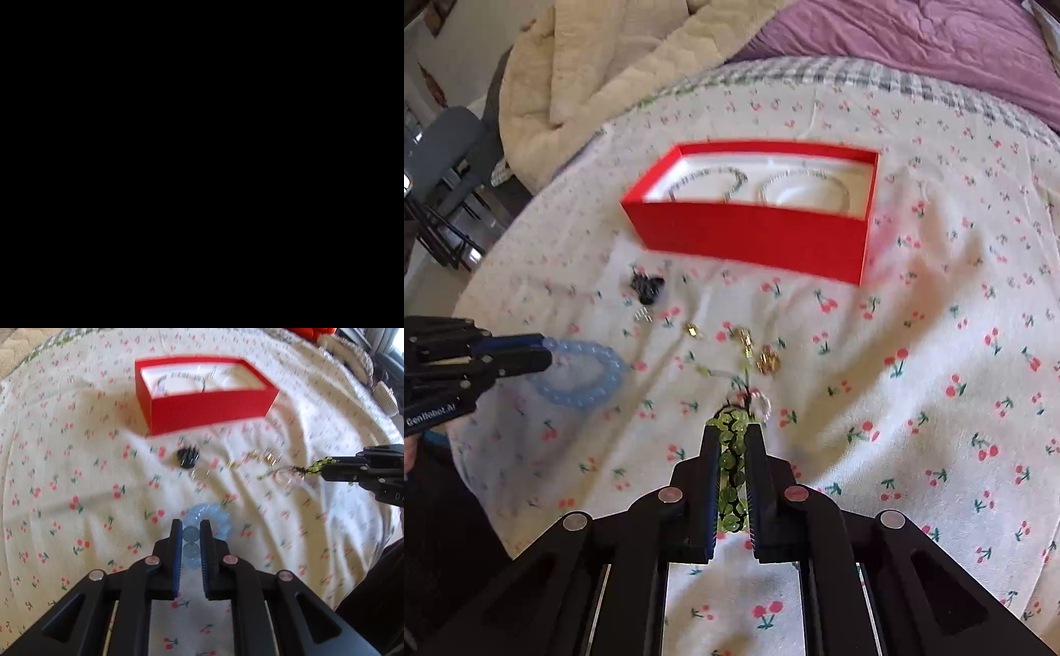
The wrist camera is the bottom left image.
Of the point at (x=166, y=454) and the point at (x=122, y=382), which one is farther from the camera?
The point at (x=122, y=382)

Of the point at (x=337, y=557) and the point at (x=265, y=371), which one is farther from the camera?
The point at (x=265, y=371)

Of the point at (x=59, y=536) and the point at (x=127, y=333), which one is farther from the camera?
The point at (x=127, y=333)

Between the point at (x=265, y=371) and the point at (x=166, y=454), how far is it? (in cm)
31.9 cm

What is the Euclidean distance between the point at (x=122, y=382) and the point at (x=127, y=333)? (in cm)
17.8 cm

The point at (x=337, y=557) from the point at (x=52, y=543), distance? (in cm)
32.0 cm

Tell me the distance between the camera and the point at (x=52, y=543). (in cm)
12.4 cm

